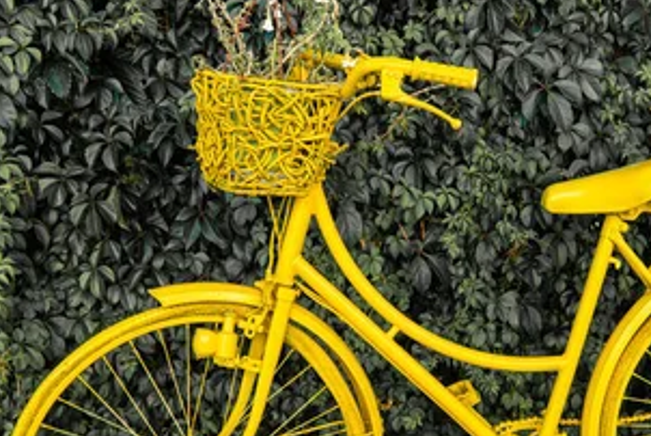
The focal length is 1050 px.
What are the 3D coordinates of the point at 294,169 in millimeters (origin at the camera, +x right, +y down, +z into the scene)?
(-73, -116, 2552)

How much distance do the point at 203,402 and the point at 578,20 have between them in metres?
1.76

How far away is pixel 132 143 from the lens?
338 cm

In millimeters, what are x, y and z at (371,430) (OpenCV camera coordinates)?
(131, 603, 2947)

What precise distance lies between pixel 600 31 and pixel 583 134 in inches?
14.4

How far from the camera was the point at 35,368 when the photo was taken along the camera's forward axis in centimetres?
344

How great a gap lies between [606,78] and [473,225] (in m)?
0.65

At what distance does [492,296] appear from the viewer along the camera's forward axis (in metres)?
3.46

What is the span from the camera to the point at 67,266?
3.43 metres

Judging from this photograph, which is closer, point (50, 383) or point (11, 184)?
point (50, 383)

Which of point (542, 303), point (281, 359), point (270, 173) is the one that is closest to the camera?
point (270, 173)

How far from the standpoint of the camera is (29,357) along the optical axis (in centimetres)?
340

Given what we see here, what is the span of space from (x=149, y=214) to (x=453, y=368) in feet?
3.73

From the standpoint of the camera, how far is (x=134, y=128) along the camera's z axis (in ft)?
11.0

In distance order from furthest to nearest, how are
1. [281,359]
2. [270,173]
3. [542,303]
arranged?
[542,303], [281,359], [270,173]

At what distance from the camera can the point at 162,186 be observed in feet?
11.4

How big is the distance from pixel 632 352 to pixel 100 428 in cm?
176

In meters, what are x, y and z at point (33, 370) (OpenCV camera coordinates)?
(-0.93, 0.49, 3.45)

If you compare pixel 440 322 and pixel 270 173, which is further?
pixel 440 322

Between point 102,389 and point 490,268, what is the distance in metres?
1.34

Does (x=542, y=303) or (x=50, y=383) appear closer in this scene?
(x=50, y=383)

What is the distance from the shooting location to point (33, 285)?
11.3 feet

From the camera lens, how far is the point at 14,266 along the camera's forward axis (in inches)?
131
